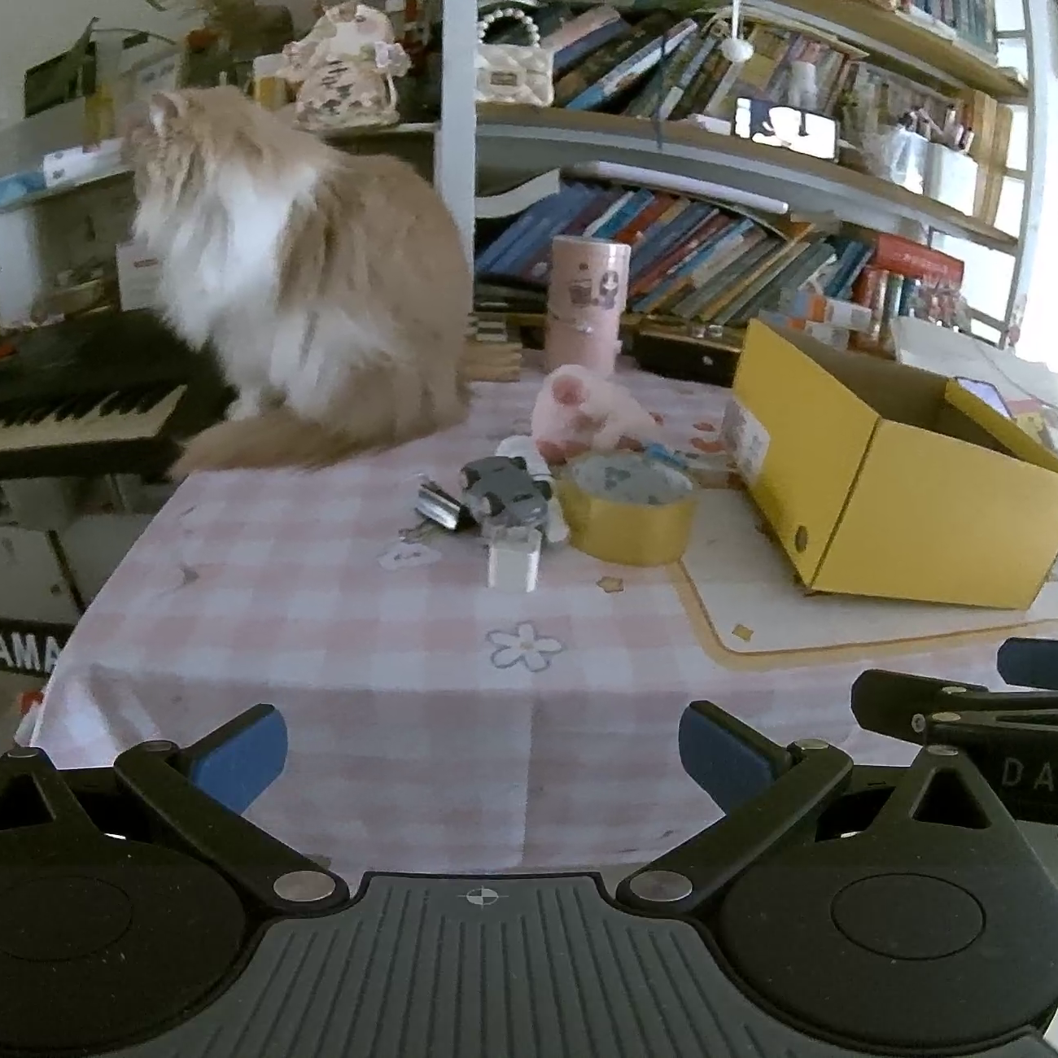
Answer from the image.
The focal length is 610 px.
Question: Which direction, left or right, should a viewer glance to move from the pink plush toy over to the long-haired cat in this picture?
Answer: Left

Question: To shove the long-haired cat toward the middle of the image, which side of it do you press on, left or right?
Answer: Left

